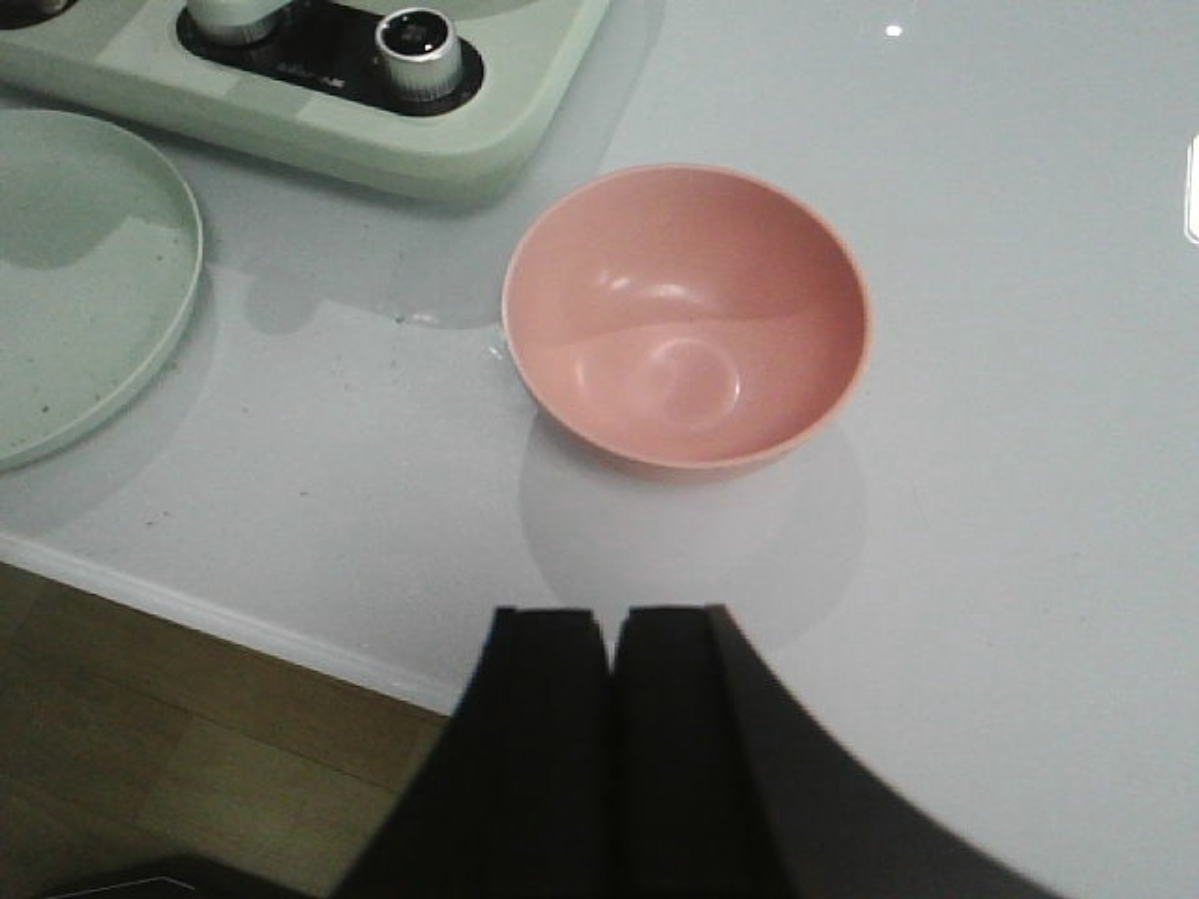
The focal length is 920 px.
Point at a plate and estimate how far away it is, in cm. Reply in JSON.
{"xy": [102, 233], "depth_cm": 40.9}
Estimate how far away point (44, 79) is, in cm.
40.9
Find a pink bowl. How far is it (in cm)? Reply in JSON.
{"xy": [688, 317], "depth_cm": 38.9}
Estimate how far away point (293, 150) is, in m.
0.39
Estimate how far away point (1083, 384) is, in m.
0.39
